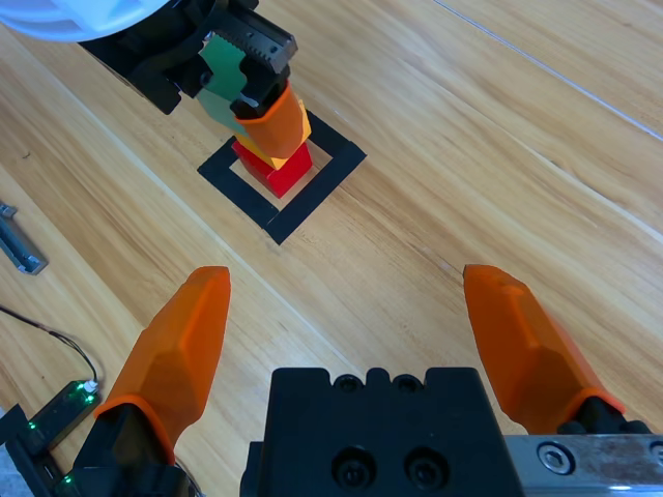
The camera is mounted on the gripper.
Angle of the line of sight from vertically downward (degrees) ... 17
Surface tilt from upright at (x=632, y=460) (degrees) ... 51
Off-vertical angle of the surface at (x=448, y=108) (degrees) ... 90
